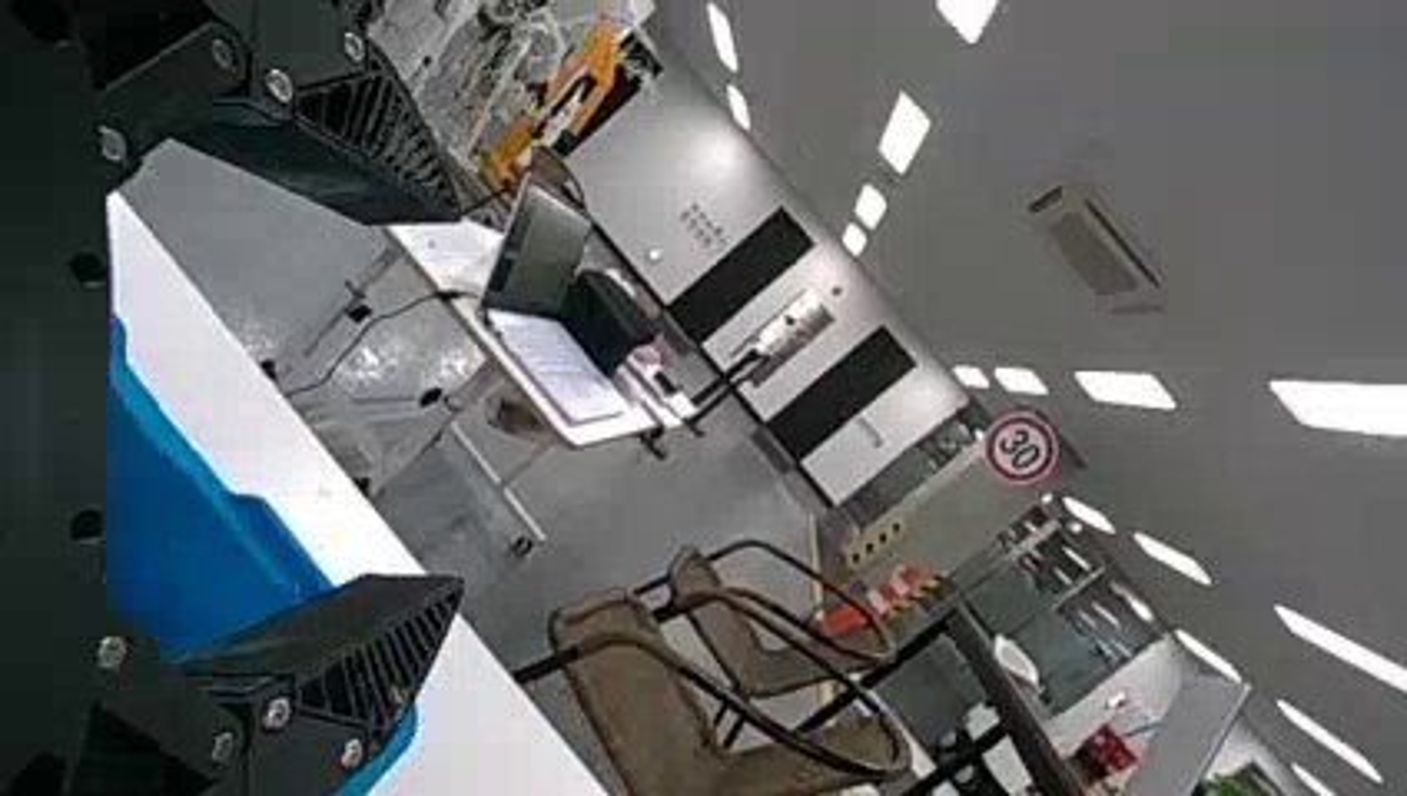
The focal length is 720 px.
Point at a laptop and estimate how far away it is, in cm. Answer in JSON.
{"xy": [549, 227], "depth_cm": 131.0}
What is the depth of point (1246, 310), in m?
3.227
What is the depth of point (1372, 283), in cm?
252.0
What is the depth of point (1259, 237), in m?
2.818
